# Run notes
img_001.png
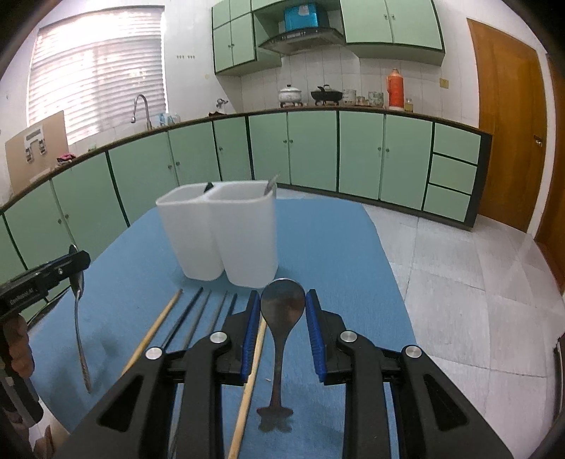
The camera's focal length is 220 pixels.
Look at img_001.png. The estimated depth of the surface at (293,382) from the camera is 16.7 centimeters.
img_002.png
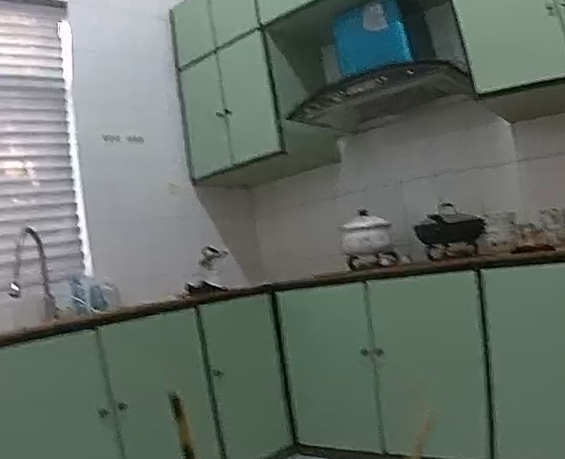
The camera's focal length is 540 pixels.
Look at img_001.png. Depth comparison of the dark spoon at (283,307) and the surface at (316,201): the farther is the surface at (316,201).
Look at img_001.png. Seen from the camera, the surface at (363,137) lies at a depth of 141.9 centimeters.
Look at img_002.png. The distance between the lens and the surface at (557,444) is 153.9 centimeters.
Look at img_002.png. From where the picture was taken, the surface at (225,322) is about 211.8 centimeters away.
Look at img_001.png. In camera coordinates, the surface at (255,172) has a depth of 220.3 centimeters.
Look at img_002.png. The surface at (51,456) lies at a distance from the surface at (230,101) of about 182.3 centimeters.
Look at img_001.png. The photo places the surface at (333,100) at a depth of 160.0 centimeters.
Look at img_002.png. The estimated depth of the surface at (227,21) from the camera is 261.4 centimeters.
